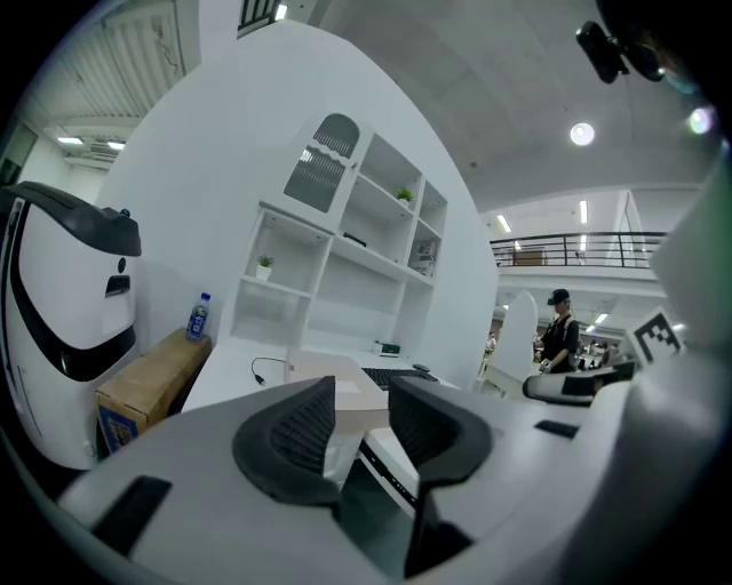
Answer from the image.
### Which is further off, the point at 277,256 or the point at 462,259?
The point at 462,259

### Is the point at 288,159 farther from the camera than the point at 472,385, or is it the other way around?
The point at 472,385

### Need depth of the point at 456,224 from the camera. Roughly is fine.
59 in

